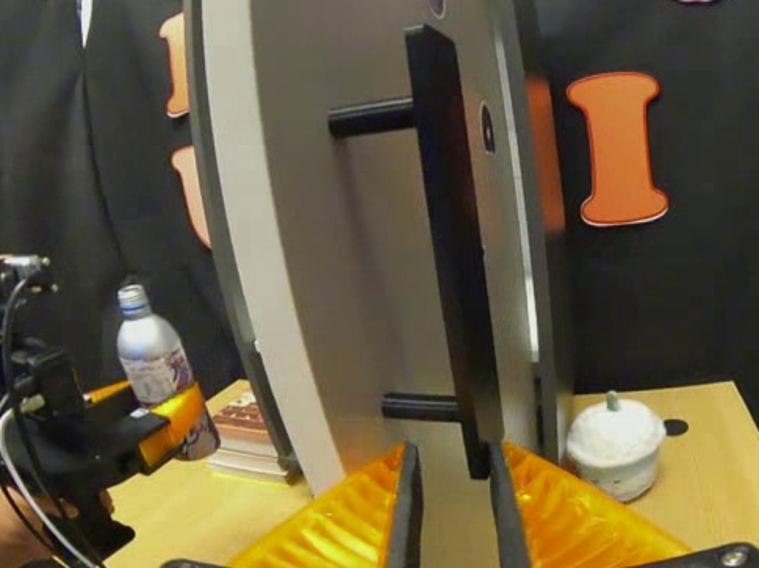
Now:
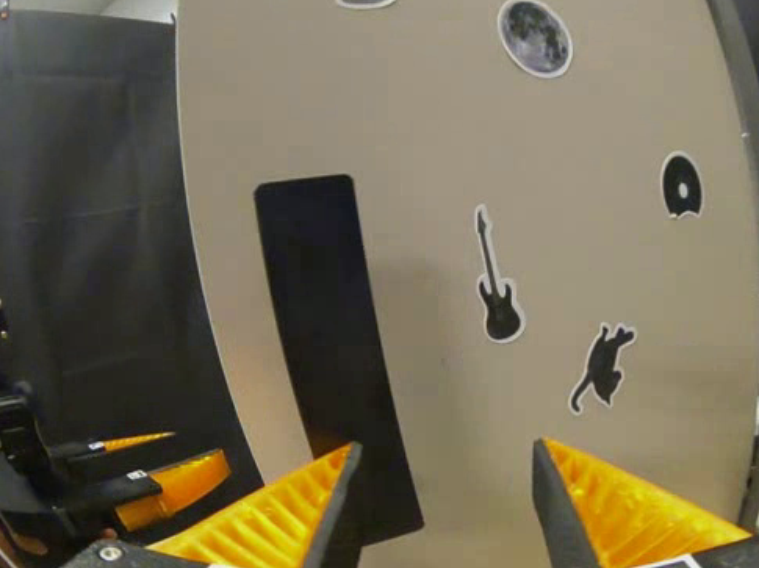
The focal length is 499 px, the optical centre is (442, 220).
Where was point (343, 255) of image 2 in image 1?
moved
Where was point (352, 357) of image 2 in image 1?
moved
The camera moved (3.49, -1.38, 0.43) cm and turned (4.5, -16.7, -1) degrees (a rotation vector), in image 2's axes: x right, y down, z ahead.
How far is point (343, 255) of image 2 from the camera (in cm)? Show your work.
Same point in image 1: it moved, so can't triangulate
Depth ≈ 15.7 cm
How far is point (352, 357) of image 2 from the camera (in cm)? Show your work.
Same point in image 1: it moved, so can't triangulate
Depth ≈ 15.6 cm
